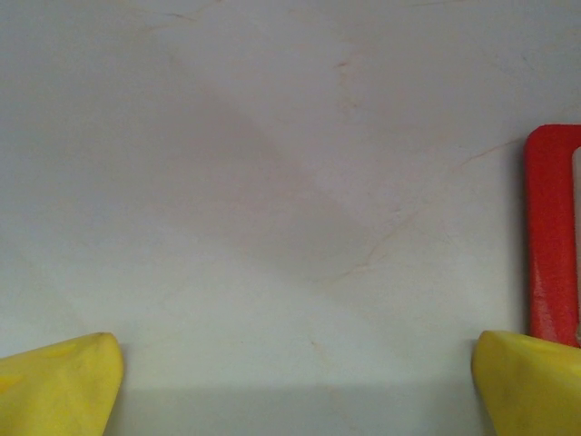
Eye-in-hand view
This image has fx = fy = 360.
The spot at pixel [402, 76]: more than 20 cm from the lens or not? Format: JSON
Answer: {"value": false}
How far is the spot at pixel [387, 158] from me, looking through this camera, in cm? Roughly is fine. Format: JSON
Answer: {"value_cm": 10}
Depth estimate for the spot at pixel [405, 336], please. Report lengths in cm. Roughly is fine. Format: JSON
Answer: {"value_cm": 9}
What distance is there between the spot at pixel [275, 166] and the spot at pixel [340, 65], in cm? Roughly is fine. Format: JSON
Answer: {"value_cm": 4}
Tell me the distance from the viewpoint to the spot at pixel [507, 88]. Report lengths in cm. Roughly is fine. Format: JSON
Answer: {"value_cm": 10}
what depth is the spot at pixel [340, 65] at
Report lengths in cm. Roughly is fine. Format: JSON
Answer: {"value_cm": 10}
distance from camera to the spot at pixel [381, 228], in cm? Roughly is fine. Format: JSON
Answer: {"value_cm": 10}
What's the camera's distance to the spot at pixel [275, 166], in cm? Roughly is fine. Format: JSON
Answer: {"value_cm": 10}
